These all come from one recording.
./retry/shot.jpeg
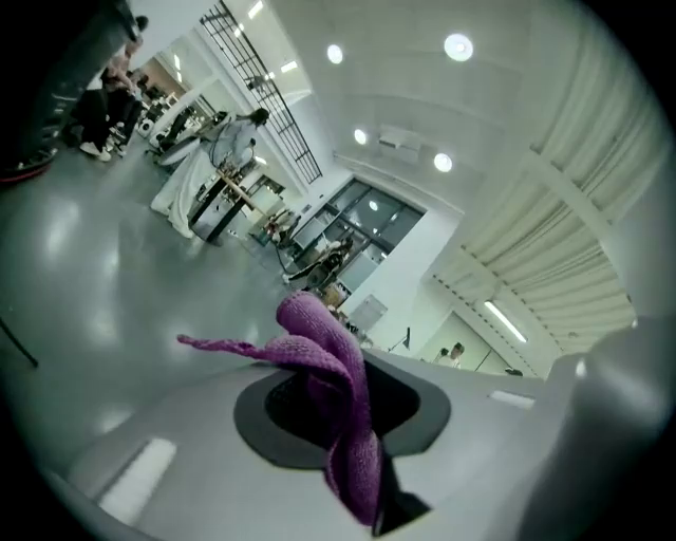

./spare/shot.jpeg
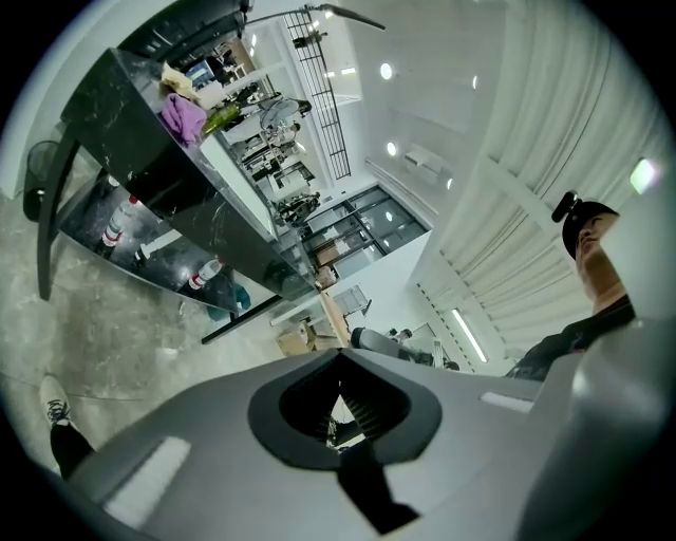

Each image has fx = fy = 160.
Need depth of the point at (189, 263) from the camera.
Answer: I'd say 0.56 m.
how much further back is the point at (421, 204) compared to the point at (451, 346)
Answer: By about 1.56 m.
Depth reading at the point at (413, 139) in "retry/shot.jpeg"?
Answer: Maybe 3.27 m.
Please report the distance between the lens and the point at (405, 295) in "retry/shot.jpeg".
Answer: 3.86 m.
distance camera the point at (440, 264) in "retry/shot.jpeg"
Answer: Approximately 2.87 m.
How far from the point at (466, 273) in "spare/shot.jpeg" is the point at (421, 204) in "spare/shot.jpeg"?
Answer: Around 3.60 m.
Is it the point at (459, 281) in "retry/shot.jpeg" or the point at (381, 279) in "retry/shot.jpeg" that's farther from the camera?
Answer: The point at (381, 279) in "retry/shot.jpeg" is the more distant one.
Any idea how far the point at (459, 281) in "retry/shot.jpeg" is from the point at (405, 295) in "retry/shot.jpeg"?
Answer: Around 1.33 m.
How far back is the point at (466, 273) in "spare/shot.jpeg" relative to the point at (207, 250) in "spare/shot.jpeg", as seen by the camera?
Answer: by 1.89 m
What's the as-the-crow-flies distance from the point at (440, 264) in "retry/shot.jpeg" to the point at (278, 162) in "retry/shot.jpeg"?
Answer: Somewhere around 5.48 m.
